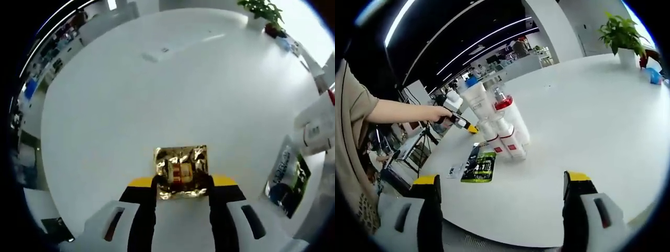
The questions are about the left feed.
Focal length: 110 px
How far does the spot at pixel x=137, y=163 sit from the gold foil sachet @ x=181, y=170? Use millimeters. around 55 mm
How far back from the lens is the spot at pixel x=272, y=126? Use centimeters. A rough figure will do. around 14 cm
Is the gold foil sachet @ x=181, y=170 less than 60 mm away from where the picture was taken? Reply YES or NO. NO
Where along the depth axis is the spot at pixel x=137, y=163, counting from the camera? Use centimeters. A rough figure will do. around 13 cm
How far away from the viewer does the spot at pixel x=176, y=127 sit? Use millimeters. around 143 mm
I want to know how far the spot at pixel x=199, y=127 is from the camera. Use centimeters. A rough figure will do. around 14 cm
